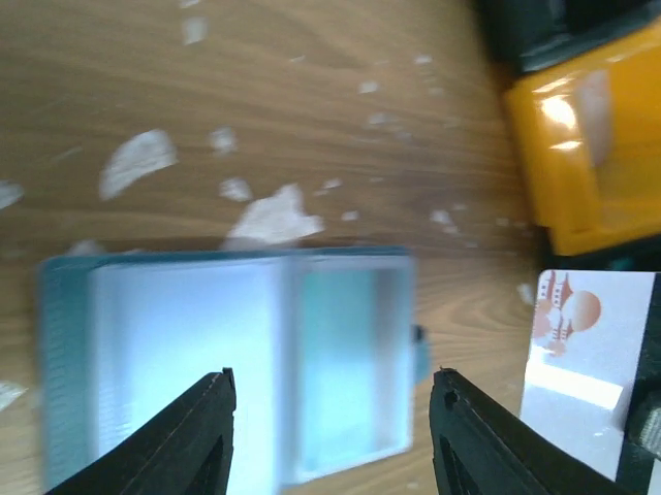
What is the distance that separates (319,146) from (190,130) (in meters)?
0.057

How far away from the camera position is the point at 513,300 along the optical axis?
28.9 cm

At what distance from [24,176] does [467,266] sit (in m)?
0.223

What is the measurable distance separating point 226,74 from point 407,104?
100 millimetres

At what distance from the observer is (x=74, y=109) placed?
124 mm

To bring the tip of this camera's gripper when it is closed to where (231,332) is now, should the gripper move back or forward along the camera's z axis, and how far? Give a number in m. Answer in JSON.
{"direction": "forward", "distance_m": 0.052}

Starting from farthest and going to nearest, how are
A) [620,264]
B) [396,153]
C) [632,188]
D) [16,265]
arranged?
[632,188] > [620,264] > [396,153] > [16,265]

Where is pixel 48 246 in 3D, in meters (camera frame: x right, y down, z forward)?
(-0.085, -0.001, 0.121)

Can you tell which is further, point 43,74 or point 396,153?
point 396,153

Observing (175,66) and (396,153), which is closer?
(175,66)

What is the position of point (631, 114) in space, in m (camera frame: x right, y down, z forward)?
(0.256, -0.116, 0.339)

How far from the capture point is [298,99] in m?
0.172

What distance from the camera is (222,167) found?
153mm

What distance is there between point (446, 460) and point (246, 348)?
0.086m

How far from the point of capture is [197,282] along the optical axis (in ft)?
0.463

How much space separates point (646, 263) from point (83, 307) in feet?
0.995

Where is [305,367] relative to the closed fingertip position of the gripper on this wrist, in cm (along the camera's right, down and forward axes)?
(-1.0, 1.3, 7.0)

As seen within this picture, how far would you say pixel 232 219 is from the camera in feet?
0.515

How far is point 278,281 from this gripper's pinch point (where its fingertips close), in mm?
70

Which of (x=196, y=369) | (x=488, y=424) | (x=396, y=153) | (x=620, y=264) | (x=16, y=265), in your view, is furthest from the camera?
(x=620, y=264)

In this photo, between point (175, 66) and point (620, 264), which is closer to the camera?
point (175, 66)

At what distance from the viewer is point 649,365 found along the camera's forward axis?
4.90 inches

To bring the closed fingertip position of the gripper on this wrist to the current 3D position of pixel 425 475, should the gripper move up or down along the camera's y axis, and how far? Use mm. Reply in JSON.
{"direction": "down", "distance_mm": 98}

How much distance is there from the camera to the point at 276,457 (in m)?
0.160

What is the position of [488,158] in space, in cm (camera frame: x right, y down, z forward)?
(10.2, -6.0, 25.9)

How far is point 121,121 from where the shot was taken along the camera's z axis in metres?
0.132
